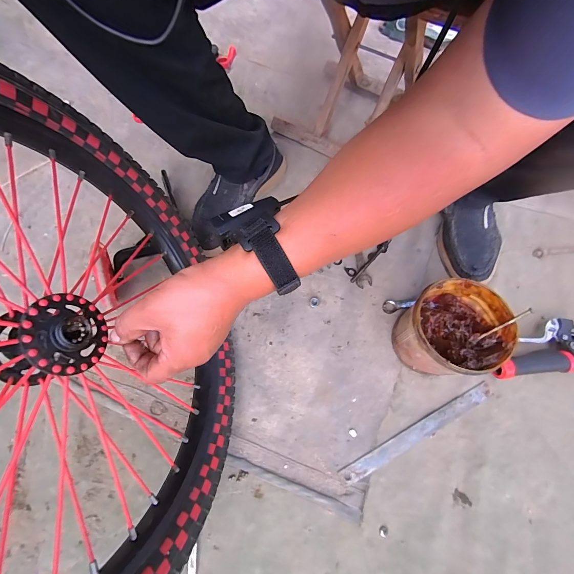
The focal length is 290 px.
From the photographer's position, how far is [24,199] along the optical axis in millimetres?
612

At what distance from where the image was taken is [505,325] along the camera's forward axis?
14.88 inches

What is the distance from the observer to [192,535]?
294 millimetres

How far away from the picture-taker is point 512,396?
45.6 cm

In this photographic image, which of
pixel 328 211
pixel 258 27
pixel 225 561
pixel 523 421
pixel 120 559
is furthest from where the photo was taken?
pixel 258 27

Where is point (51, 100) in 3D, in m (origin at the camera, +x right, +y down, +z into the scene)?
(-0.235, -0.186, 0.288)

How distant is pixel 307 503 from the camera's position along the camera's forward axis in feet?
1.296

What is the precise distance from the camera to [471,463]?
418mm

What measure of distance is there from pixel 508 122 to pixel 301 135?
0.524 meters

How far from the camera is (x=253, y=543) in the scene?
38.1 centimetres

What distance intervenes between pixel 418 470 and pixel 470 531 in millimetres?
86

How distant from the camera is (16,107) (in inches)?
10.26

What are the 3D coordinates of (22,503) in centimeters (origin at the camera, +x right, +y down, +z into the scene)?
(-36.3, 29.8, 39.8)

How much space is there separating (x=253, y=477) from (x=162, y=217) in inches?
15.22

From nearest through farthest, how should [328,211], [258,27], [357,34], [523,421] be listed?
[328,211], [523,421], [357,34], [258,27]

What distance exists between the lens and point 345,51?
542 millimetres

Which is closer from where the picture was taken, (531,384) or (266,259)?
(266,259)

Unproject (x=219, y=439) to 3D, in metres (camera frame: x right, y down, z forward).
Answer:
(-0.087, 0.195, 0.372)

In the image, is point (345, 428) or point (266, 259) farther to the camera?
point (345, 428)

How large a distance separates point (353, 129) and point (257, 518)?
0.773m

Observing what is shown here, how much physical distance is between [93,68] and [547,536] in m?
0.775

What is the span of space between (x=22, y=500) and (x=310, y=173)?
72.4cm

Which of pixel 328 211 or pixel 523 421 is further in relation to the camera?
pixel 523 421
